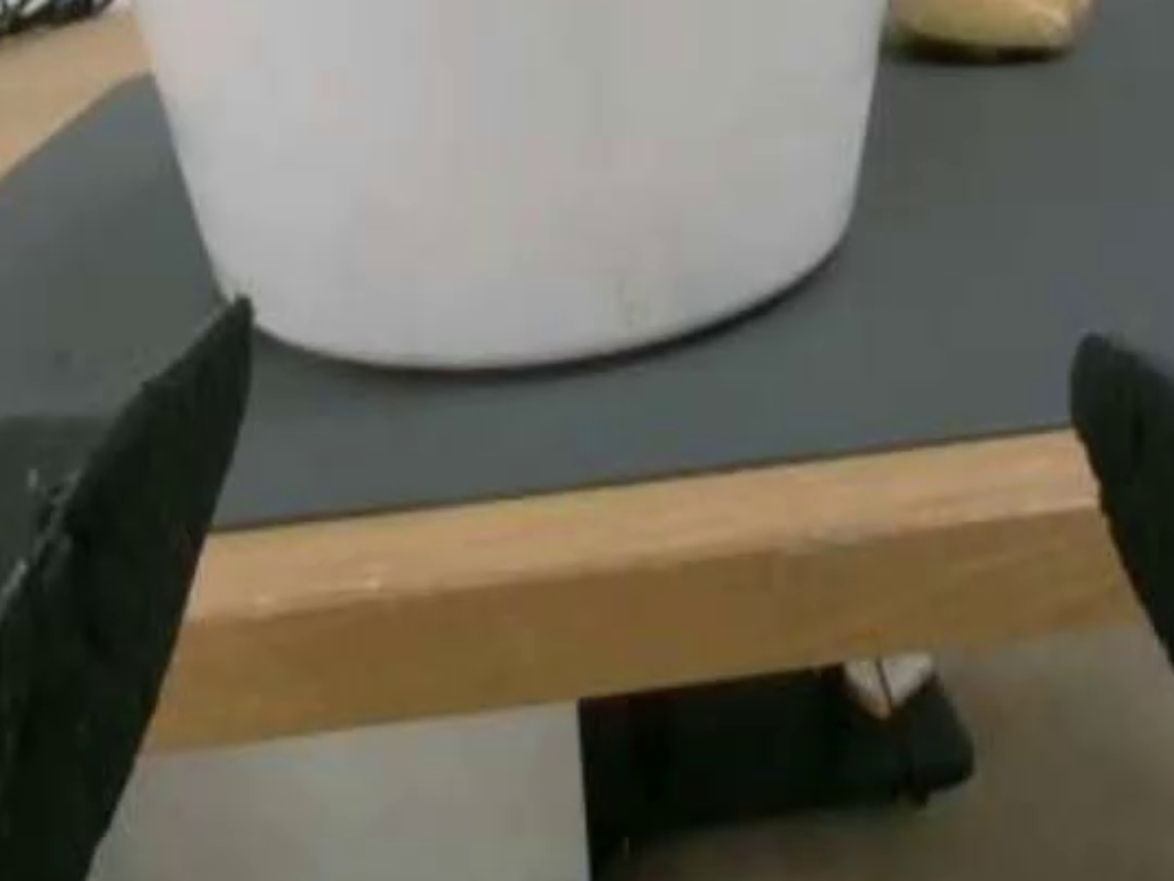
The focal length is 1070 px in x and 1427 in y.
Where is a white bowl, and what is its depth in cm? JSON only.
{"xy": [513, 71], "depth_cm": 21.7}
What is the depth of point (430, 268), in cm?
23.7
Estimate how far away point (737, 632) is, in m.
0.210
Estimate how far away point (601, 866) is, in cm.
116.5
